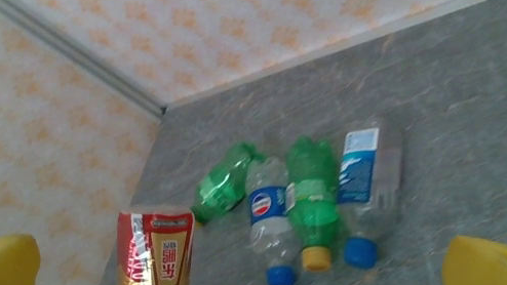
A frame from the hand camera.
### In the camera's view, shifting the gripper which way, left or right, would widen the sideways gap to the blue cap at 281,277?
left

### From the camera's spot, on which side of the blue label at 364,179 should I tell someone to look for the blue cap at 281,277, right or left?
left

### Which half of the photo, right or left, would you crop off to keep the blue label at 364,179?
left

